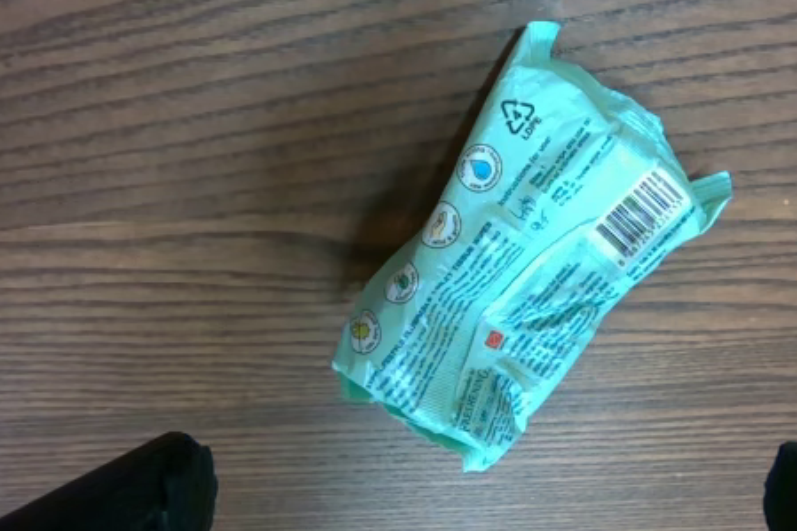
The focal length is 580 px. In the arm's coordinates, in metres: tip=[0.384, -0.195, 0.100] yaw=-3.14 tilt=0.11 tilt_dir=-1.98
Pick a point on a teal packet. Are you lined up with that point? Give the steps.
Teal packet: at (572, 203)
Going straight down, the gripper lands at: (469, 293)
Gap right in the picture ≈ 0.029 m
Gap up in the picture ≈ 0.025 m
Picture right, in the arm's axes = (cos(yaw), sin(yaw)) = (cos(-3.14), sin(-3.14)) = (-1.000, -0.002)
Picture up, in the arm's axes = (-sin(yaw), cos(yaw)) = (0.002, -1.000)
Move = gap right * picture right + gap up * picture up = 0.029 * (-1.000, -0.002) + 0.025 * (0.002, -1.000) = (-0.029, -0.025) m
Target = tip + move = (0.384, -0.195) + (-0.029, -0.025) = (0.355, -0.220) m
Distance to move = sqrt((-0.029)^2 + (-0.025)^2) = 0.038 m
Lined up (within 0.02 m)? 0.038 >= 0.02, so no
